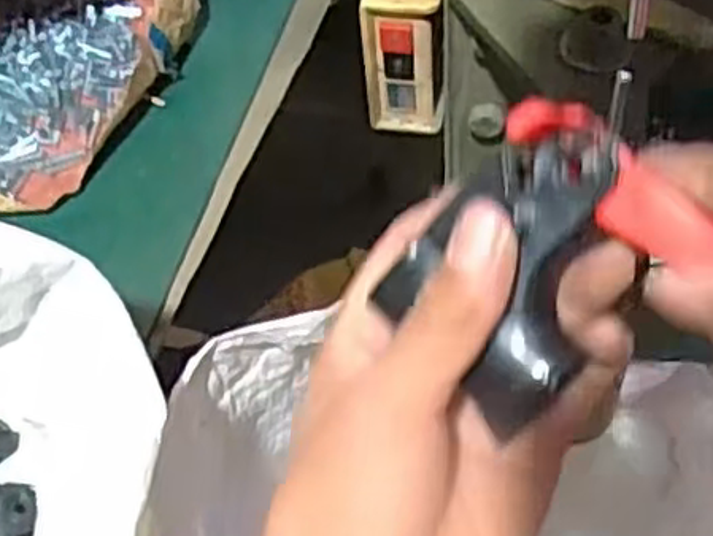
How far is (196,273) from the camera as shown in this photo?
0.589 meters

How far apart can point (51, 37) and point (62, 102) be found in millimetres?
52

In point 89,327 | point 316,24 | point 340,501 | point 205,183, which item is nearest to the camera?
point 340,501

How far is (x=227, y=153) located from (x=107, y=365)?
24.7 cm

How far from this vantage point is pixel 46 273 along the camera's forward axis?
390mm

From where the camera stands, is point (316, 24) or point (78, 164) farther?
point (316, 24)

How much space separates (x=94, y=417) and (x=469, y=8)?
26.5 centimetres

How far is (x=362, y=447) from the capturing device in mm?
256

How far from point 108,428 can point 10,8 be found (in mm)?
382

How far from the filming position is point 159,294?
1.870 ft

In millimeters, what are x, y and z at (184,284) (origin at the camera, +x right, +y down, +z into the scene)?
(-97, 10, 582)

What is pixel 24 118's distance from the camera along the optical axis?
63.7 centimetres

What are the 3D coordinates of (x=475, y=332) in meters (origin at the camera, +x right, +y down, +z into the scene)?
(0.030, 0.016, 0.255)

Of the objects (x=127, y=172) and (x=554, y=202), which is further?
(x=127, y=172)

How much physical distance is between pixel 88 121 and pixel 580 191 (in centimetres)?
45.0

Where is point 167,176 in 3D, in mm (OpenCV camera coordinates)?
(-113, -54, 616)

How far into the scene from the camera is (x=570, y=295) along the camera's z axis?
277 millimetres

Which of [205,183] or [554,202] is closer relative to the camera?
[554,202]

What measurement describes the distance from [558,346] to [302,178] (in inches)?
15.45

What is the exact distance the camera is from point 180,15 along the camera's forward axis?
64.2 centimetres

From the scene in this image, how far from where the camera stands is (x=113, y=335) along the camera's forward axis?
40.4cm

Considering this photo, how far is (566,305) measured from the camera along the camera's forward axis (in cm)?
27.8

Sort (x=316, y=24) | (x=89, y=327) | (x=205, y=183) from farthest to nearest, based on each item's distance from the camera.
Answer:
(x=316, y=24) > (x=205, y=183) > (x=89, y=327)
